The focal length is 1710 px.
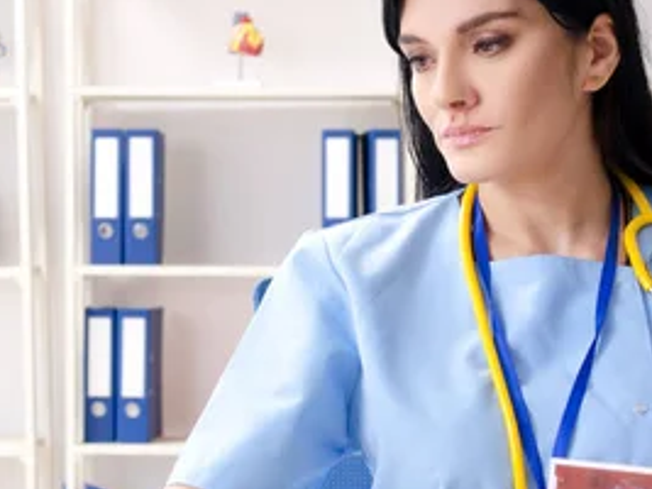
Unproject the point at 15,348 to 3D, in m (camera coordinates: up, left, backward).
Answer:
(-0.23, 0.68, -3.71)

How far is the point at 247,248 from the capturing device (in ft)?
12.3

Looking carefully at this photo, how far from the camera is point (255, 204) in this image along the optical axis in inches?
147

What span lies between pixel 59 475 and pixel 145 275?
486 millimetres

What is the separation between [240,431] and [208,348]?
7.02 feet

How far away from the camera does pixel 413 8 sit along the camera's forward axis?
1666 mm

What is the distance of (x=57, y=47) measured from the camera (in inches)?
146

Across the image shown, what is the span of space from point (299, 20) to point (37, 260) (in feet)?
2.51

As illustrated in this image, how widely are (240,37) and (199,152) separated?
339 mm

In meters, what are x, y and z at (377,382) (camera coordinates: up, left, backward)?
(-0.13, -0.05, -1.64)

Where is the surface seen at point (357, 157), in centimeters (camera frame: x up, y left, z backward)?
(17, -6, -346)

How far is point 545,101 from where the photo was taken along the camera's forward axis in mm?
1664

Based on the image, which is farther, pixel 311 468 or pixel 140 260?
pixel 140 260

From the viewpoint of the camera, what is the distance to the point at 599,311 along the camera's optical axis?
1.63 meters

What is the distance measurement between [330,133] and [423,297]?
177 cm

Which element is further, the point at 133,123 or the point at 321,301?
the point at 133,123

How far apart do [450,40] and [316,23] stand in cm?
211

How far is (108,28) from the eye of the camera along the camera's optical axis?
12.2 ft

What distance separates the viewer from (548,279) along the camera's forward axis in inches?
65.4

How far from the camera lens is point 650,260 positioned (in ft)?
5.49

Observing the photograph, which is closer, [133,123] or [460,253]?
[460,253]
